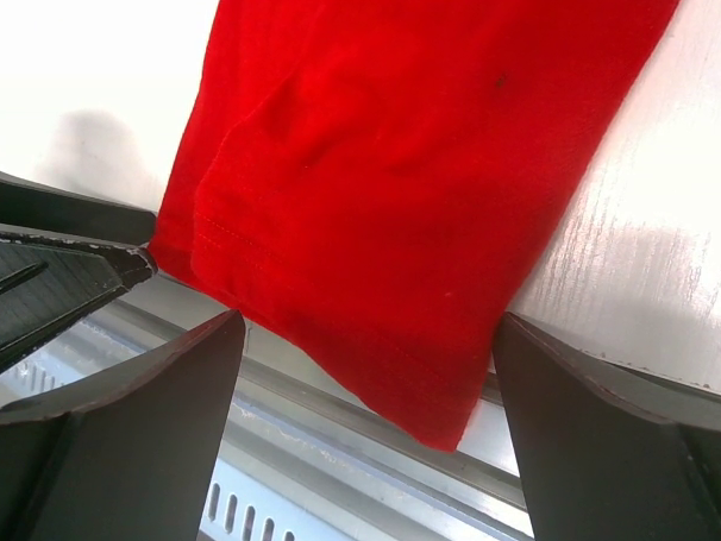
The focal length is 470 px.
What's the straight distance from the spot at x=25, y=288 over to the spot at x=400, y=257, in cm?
13.7
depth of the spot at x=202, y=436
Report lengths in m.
0.114
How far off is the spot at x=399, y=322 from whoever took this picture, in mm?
161
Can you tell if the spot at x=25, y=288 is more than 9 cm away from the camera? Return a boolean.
true
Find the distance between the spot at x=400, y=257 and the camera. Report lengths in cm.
16.3
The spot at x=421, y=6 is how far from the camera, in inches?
6.3
